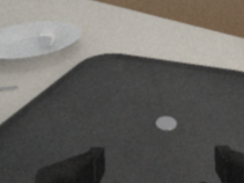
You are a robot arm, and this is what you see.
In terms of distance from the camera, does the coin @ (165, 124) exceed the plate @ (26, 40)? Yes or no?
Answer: No
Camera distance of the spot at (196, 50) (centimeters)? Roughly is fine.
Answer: That's 40cm.
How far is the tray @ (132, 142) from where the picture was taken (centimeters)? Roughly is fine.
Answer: Approximately 24cm.
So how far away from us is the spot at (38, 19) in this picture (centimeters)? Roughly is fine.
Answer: It's about 56cm away.
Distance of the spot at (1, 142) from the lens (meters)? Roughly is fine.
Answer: The spot at (1, 142) sits about 0.26m away.
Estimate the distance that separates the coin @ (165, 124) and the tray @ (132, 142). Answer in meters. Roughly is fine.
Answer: About 0.04m apart.
